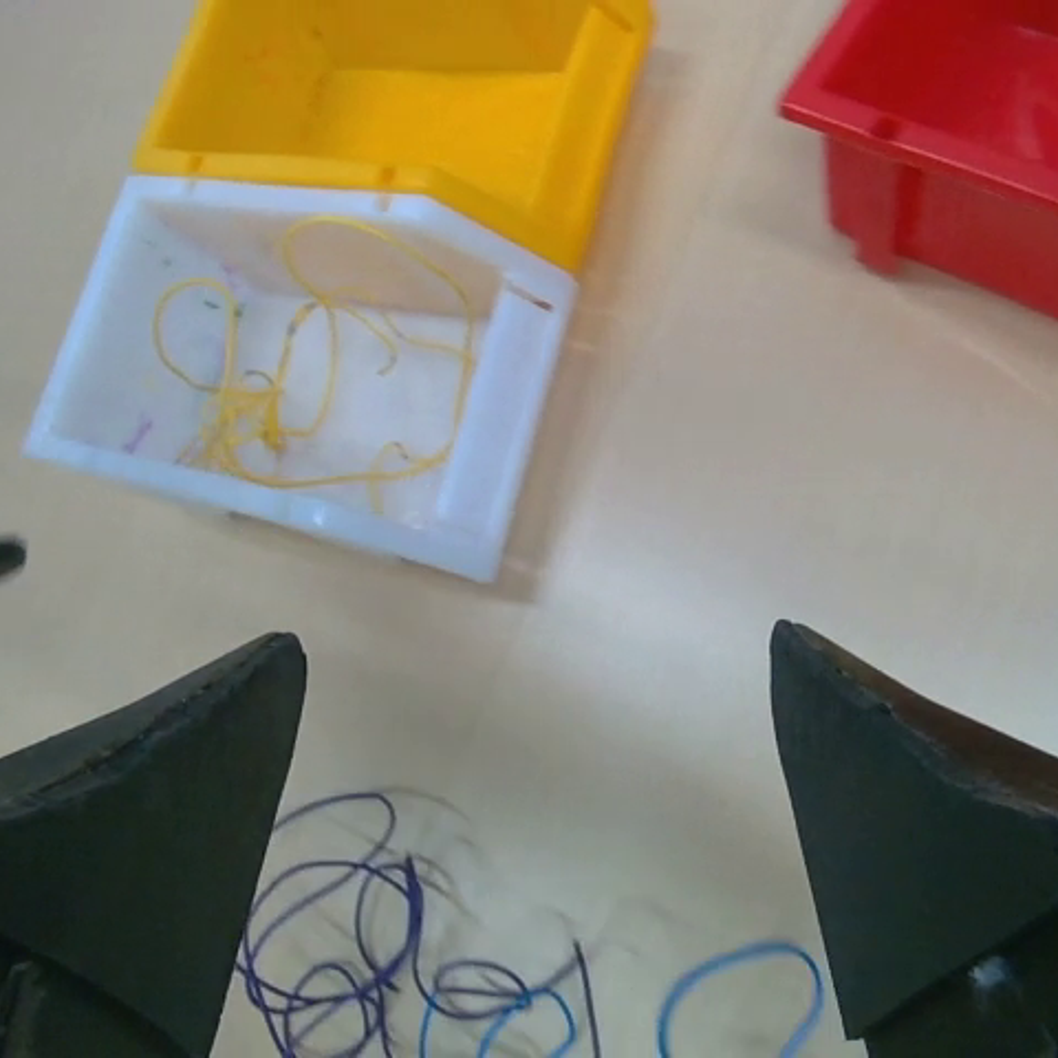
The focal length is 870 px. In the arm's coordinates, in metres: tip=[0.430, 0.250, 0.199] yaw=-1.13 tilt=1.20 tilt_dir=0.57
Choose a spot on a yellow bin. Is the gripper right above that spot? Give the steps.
Yellow bin: at (479, 104)
Spot straight below the gripper: (702, 728)
Error right in the image ≈ -0.082 m
Error up in the image ≈ 0.276 m
Image right, in the arm's axes = (cos(yaw), sin(yaw)) = (cos(-1.13), sin(-1.13)) = (0.427, -0.904)
Image up, in the arm's axes = (-sin(yaw), cos(yaw)) = (0.904, 0.427)
Move = error right × image right + error up × image up = -0.082 × (0.427, -0.904) + 0.276 × (0.904, 0.427) = (0.214, 0.192) m
Target = tip + move = (0.430, 0.250) + (0.214, 0.192) = (0.644, 0.442) m
Length of the move = √(0.214² + 0.192²) = 0.288 m
Lined up (within 0.02 m)? 0.288 ≥ 0.02, so no
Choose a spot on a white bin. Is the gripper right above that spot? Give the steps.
White bin: at (115, 417)
Spot straight below the gripper: (702, 728)
Error right in the image ≈ -0.220 m
Error up in the image ≈ 0.125 m
Image right, in the arm's axes = (cos(yaw), sin(yaw)) = (cos(-1.13), sin(-1.13)) = (0.427, -0.904)
Image up, in the arm's axes = (-sin(yaw), cos(yaw)) = (0.904, 0.427)
Move = error right × image right + error up × image up = -0.220 × (0.427, -0.904) + 0.125 × (0.904, 0.427) = (0.019, 0.252) m
Target = tip + move = (0.430, 0.250) + (0.019, 0.252) = (0.449, 0.502) m
Length of the move = √(0.019² + 0.252²) = 0.253 m
Lined up (within 0.02 m)? 0.253 ≥ 0.02, so no
